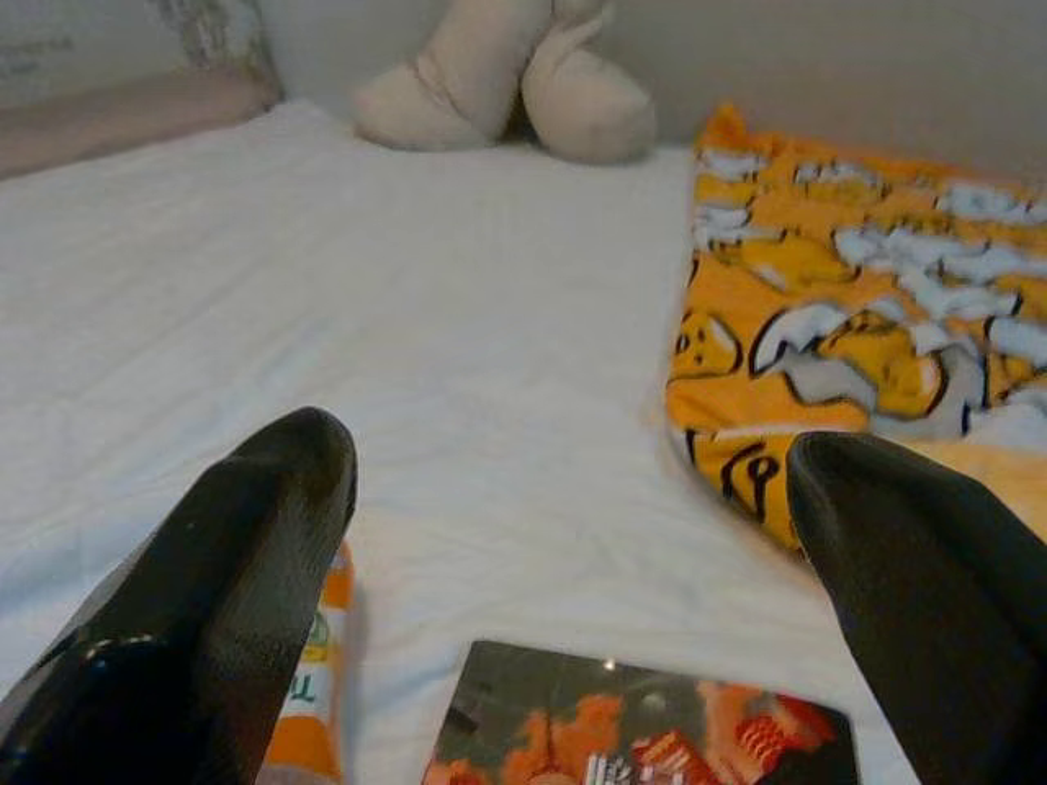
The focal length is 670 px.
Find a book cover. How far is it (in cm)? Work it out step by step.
Pixel: (655, 738)
Endpoints: (447, 713), (841, 713)
Apparent span = 841 - 447 = 394 px
Actual span ≈ 14.1 cm
Depth = focal length · actual span / apparent span = 670 · 14.1 / 394 = 24.0 cm
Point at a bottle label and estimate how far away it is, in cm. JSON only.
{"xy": [313, 695], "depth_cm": 21.7}
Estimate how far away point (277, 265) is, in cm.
59.7
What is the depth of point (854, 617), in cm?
8.7
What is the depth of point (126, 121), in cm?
92.2
